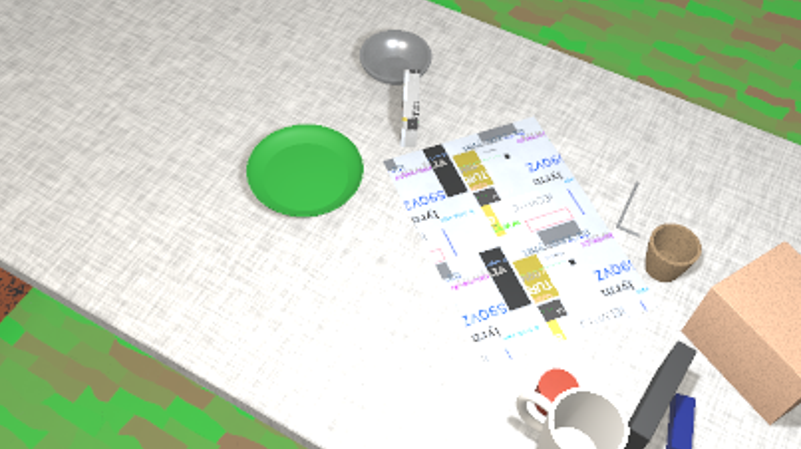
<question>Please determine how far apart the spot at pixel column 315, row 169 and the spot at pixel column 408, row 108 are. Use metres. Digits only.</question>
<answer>0.14</answer>
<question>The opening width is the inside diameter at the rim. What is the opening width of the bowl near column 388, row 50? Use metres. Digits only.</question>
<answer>0.09</answer>
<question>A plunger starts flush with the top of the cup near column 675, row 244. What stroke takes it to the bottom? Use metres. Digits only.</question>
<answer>0.04</answer>
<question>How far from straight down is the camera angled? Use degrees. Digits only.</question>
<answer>35</answer>
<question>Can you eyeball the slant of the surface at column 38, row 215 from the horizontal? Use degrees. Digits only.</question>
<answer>0</answer>
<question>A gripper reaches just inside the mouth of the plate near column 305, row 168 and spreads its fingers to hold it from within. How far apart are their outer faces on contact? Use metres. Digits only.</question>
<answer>0.14</answer>
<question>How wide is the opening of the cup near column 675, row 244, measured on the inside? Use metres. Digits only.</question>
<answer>0.05</answer>
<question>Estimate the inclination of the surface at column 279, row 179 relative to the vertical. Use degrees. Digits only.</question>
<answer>90</answer>
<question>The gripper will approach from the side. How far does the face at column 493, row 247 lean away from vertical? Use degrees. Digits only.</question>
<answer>90</answer>
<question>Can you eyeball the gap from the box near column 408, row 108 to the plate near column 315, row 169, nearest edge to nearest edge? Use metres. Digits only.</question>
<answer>0.06</answer>
